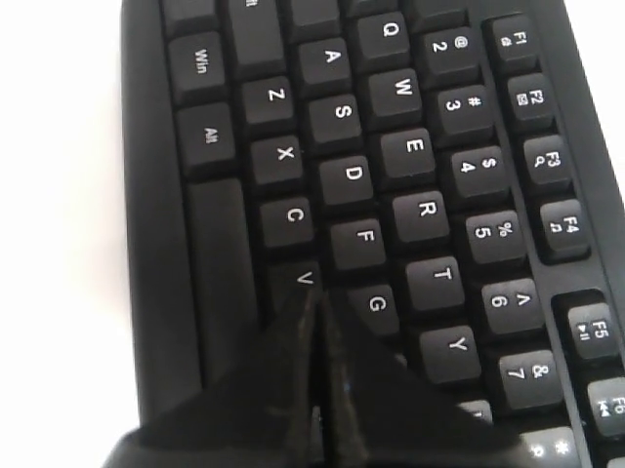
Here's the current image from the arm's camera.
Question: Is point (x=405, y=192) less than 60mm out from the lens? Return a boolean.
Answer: False

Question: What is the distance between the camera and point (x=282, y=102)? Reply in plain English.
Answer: Measured from the camera, point (x=282, y=102) is 144mm away.

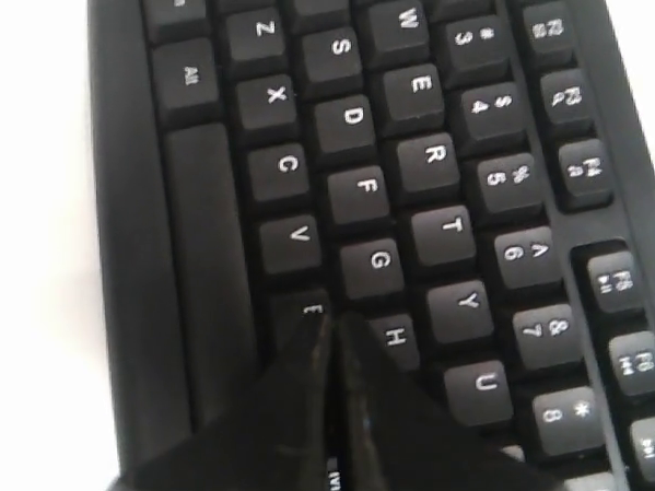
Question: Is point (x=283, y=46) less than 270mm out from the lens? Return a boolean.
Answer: True

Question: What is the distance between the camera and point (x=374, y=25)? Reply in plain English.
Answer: Measured from the camera, point (x=374, y=25) is 141mm away.

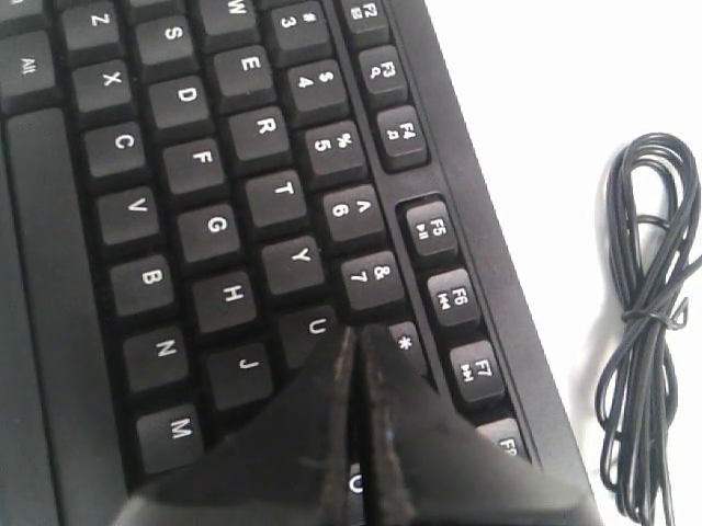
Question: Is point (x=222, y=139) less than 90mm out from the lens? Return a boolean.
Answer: False

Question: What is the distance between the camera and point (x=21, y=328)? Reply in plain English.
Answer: Measured from the camera, point (x=21, y=328) is 136mm away.

